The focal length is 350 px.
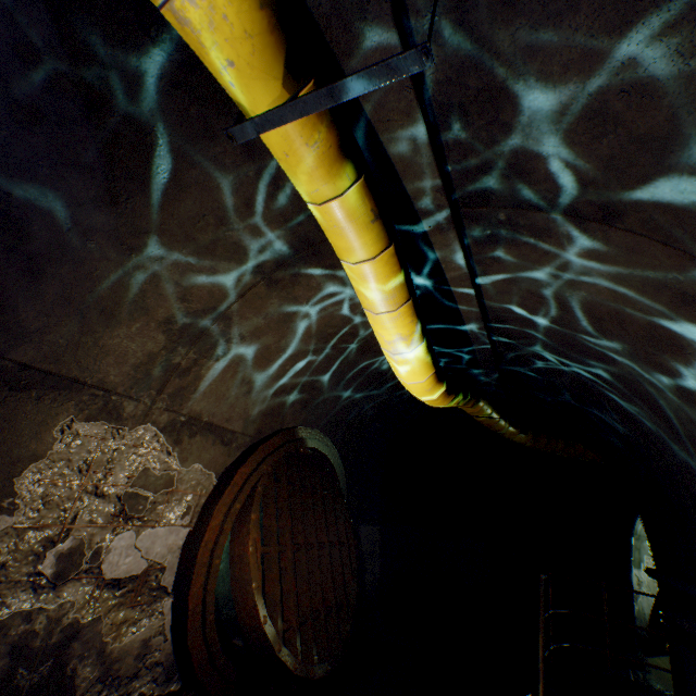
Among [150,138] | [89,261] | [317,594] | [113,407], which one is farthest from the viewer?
[317,594]

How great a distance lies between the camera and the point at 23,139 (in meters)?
1.99

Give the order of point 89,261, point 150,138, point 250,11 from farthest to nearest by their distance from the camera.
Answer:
point 89,261
point 150,138
point 250,11

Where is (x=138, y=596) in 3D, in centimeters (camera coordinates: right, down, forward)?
(-190, 225, 316)

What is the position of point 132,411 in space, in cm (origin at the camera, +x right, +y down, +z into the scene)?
(-188, 55, 303)

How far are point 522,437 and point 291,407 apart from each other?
16.3 feet

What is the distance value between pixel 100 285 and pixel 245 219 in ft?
3.81

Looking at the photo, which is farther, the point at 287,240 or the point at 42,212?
the point at 287,240

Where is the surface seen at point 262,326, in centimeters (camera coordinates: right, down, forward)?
(-89, -22, 362)

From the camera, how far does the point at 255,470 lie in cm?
405

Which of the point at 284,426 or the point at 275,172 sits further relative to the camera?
the point at 284,426

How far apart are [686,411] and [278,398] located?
12.6ft

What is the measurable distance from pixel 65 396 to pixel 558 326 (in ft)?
13.7

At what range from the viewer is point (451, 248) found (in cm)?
273

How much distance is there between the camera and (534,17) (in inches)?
53.8

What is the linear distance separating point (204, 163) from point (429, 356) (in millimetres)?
2260

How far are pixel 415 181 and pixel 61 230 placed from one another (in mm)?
2322

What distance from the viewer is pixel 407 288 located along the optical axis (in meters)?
2.54

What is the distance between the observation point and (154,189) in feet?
7.71

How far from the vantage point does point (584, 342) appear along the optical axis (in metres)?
3.17

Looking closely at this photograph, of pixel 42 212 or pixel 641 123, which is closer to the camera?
pixel 641 123

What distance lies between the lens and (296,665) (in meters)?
3.46

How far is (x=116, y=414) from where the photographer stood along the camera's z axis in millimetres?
2938
